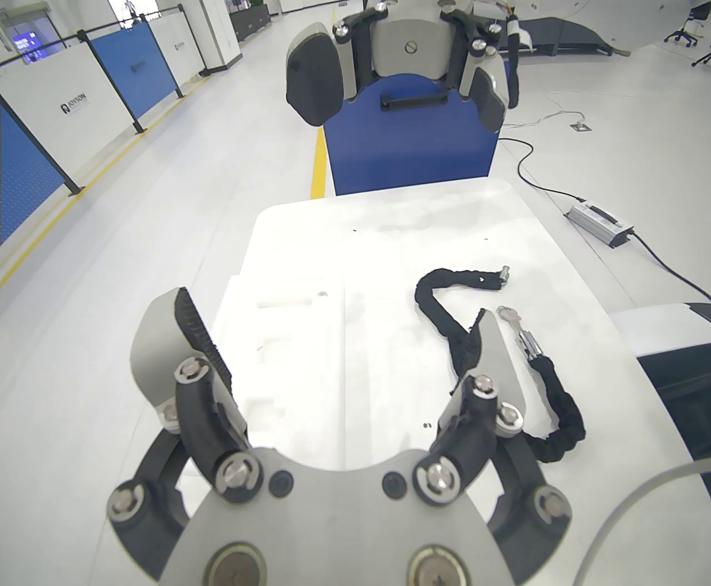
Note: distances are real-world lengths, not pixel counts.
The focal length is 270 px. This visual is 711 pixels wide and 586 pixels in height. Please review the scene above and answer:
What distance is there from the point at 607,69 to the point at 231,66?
19.809ft

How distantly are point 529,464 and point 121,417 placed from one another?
54.53 inches

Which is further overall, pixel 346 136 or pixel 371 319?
pixel 346 136

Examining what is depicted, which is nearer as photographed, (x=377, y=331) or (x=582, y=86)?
(x=377, y=331)

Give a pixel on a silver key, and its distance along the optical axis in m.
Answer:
(507, 316), 0.387 m

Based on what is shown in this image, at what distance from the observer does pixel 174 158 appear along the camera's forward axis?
261.2 cm

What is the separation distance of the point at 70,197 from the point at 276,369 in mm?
3602

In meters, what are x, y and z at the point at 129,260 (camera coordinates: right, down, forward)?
(-1.358, -0.237, 1.662)

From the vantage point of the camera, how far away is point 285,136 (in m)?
2.48

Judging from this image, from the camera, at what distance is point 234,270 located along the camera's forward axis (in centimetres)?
145.5

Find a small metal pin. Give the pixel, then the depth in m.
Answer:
[502,274], 0.421 m

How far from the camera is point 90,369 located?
46.28 inches

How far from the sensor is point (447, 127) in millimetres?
583

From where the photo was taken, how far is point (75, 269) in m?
1.71

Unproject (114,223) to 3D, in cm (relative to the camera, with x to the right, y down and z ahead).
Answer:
(-177.5, -58.2, 200.6)

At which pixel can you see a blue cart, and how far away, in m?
[411,138], 0.606 m

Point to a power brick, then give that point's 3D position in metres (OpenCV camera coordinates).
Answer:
(600,222), at (1.232, -0.352, 1.181)

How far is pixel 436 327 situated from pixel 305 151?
2.27 meters

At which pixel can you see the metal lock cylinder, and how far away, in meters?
(532, 344), 0.349 meters

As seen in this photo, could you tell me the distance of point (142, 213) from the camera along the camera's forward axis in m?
2.02

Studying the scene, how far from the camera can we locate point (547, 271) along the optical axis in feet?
1.40

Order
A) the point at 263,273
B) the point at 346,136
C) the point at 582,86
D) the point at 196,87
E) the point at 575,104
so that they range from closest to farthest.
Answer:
1. the point at 263,273
2. the point at 346,136
3. the point at 575,104
4. the point at 582,86
5. the point at 196,87
